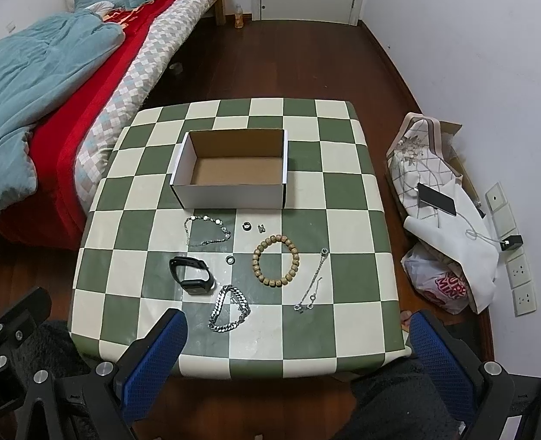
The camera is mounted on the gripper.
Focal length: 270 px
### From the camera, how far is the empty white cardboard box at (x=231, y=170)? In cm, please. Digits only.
47.4

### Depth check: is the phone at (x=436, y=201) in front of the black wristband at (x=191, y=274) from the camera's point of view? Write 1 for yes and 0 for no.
0

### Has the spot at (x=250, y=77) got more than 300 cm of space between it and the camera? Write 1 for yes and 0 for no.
0

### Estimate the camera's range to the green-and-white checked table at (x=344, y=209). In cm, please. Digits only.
43.4

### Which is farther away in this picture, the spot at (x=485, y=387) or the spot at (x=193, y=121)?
spot at (x=193, y=121)

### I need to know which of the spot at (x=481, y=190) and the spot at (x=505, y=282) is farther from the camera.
spot at (x=481, y=190)

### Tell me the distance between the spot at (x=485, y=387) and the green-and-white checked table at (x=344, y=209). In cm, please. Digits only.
39.9

